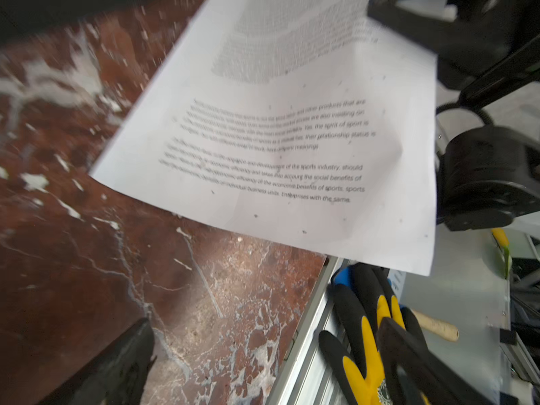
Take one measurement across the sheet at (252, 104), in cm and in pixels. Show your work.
True size ≈ 20.2 cm
Edges: (152, 79), (433, 149)
Size in pixels = √((433 − 152)² + (149 − 79)²) = 290 px
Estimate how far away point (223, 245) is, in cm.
18.9
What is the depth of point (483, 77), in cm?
13.6
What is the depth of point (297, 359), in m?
0.210
